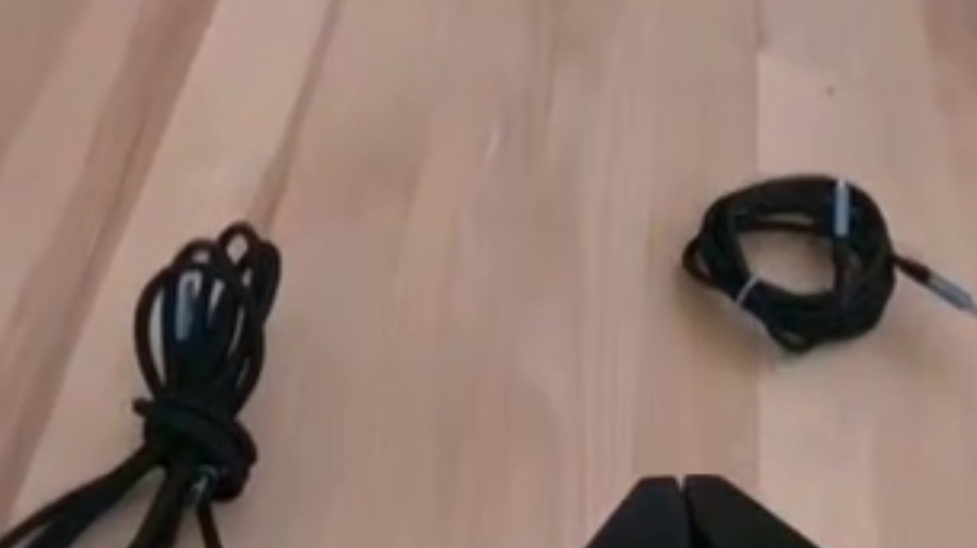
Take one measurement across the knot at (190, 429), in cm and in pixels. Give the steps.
True size ≈ 3.5 cm
Endpoints: (161, 396), (241, 487)
Apparent size = √((241 − 161)² + (487 − 396)²) = 121 px
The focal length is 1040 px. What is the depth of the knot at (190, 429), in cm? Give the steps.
Distance from the camera = focal length × true size ÷ apparent size = 1040 × 3.5 ÷ 121 = 30.1 cm
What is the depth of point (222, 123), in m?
0.384
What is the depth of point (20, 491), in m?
0.302
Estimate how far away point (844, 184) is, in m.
0.413
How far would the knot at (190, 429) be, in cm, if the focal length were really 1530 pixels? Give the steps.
Distance from the camera = focal length × true size ÷ apparent size = 1530 × 3.5 ÷ 121 = 44.3 cm
